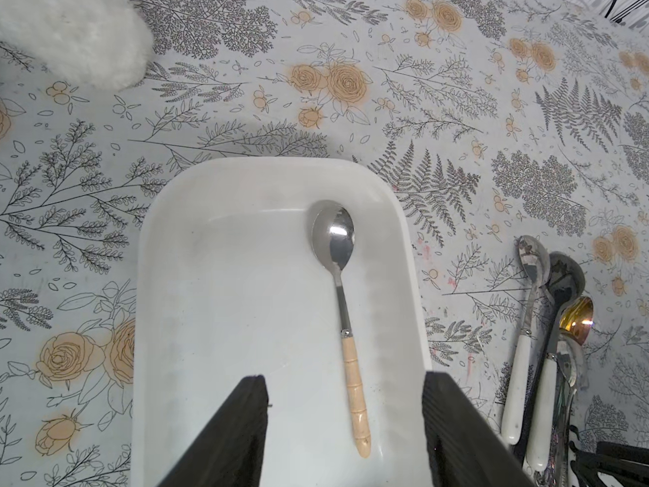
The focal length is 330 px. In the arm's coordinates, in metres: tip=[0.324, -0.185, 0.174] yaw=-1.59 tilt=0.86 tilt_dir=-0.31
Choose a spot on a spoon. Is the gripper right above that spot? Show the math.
Spoon: at (342, 316)
Spot straight below the gripper: (269, 350)
Offset right in the picture ≈ 0.053 m
Offset up in the picture ≈ 0.022 m
Picture right, in the arm's axes = (cos(yaw), sin(yaw)) = (cos(-1.59), sin(-1.59)) = (-0.019, -1.000)
Picture up, in the arm's axes = (-sin(yaw), cos(yaw)) = (1.000, -0.019)
Move = offset right × picture right + offset up × picture up = 0.053 × (-0.019, -1.000) + 0.022 × (1.000, -0.019) = (0.021, -0.053) m
Target = tip + move = (0.324, -0.185) + (0.021, -0.053) = (0.345, -0.238) m
Length of the move = √(0.021² + (-0.053)²) = 0.057 m
Lined up (within 0.02 m)? 0.057 ≥ 0.02, so no
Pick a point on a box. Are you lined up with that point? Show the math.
Box: at (190, 312)
Spot straight below the gripper: (269, 350)
Offset right in the picture ≈ -0.056 m
Offset up in the picture ≈ 0.024 m
Picture right, in the arm's axes = (cos(yaw), sin(yaw)) = (cos(-1.59), sin(-1.59)) = (-0.019, -1.000)
Picture up, in the arm's axes = (-sin(yaw), cos(yaw)) = (1.000, -0.019)
Move = offset right × picture right + offset up × picture up = -0.056 × (-0.019, -1.000) + 0.024 × (1.000, -0.019) = (0.025, 0.056) m
Target = tip + move = (0.324, -0.185) + (0.025, 0.056) = (0.349, -0.129) m
Length of the move = √(0.025² + 0.056²) = 0.061 m
Lined up (within 0.02 m)? 0.061 ≥ 0.02, so no
